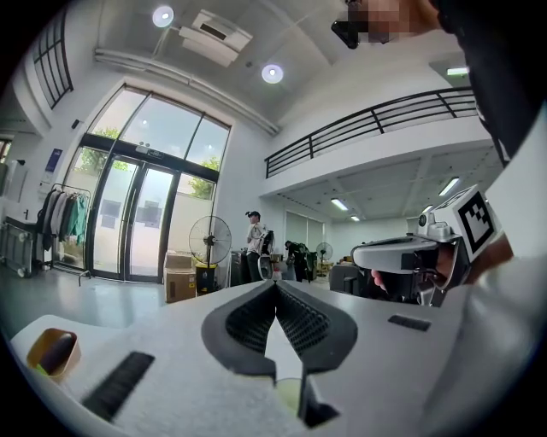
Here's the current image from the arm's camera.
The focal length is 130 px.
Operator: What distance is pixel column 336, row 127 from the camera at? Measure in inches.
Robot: 97.9 in.
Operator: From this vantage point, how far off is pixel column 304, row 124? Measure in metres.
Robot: 3.216 m.
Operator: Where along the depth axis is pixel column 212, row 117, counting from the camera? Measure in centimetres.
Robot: 310.6 cm.
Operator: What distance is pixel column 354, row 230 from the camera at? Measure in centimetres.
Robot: 589.3 cm.
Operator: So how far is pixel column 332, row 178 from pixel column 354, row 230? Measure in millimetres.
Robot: 4625 mm.
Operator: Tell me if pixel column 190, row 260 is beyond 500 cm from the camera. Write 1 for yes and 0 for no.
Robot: 0
